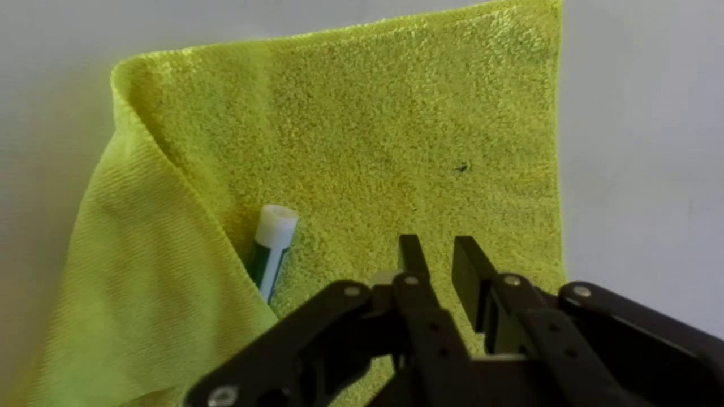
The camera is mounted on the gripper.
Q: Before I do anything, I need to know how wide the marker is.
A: 1.6 cm
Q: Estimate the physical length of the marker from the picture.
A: 4.3 cm
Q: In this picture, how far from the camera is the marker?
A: 20.6 cm
